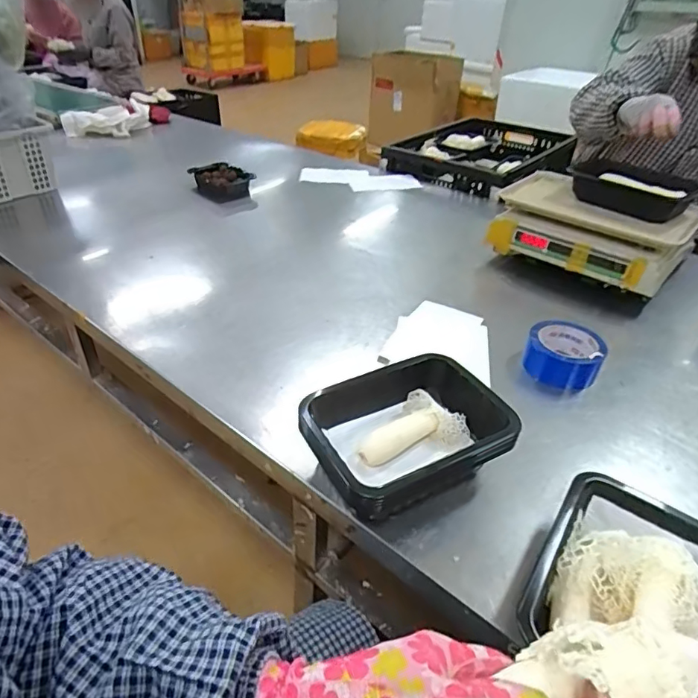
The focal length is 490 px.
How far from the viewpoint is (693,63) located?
120.2 centimetres

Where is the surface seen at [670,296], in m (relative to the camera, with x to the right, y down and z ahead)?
(0.629, -0.107, 1.014)

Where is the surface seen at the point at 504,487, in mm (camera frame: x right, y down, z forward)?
(179, 159, 596)

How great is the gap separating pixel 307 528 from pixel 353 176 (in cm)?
105.5

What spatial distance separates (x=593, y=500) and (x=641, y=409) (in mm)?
250

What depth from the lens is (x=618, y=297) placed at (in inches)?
37.92

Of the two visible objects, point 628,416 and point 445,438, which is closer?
point 445,438

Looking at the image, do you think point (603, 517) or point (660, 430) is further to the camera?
point (660, 430)

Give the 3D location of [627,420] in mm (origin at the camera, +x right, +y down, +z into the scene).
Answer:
(378, 96, 709)

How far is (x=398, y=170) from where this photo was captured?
148.1 centimetres

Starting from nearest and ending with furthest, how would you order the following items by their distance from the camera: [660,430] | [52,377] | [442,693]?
[442,693] → [660,430] → [52,377]

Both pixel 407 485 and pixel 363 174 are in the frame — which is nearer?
pixel 407 485

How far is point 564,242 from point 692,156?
2.019ft

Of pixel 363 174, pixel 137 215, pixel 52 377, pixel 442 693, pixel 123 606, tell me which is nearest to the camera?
pixel 442 693

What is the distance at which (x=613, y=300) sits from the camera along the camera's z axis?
96.7cm

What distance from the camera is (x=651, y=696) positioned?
26.1 cm

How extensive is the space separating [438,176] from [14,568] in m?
1.39

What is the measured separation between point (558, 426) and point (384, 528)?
0.30 m

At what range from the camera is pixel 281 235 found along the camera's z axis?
1176mm

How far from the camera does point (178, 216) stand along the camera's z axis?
1231 mm

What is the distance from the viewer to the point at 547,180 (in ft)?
3.64

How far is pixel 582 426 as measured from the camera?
2.276ft

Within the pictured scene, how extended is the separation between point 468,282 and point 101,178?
3.377ft
